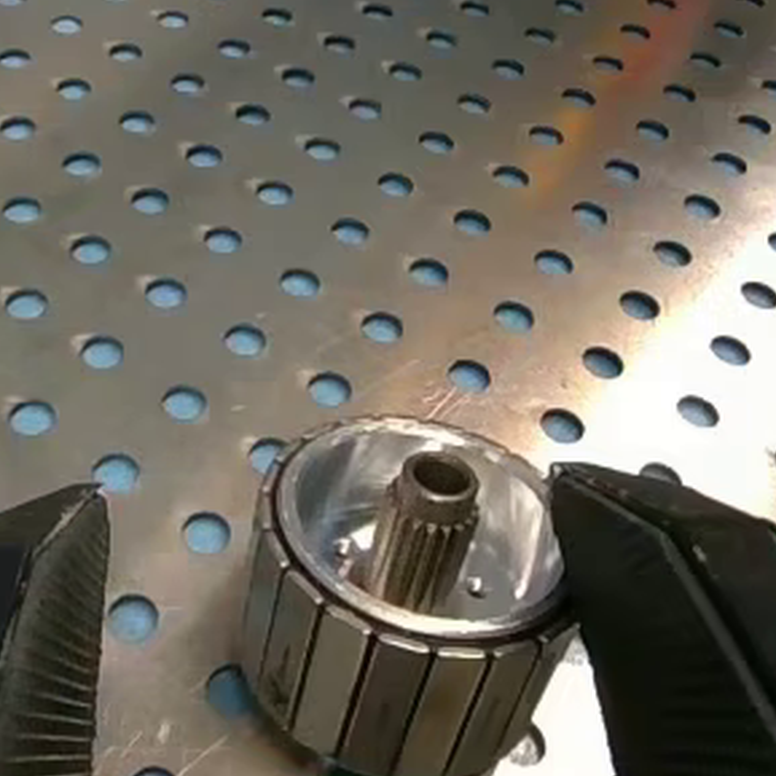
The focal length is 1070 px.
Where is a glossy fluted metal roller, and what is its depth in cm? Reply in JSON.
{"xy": [406, 629], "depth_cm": 10.6}
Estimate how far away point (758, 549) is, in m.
0.078
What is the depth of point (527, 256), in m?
0.189
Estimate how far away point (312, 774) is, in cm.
12.6
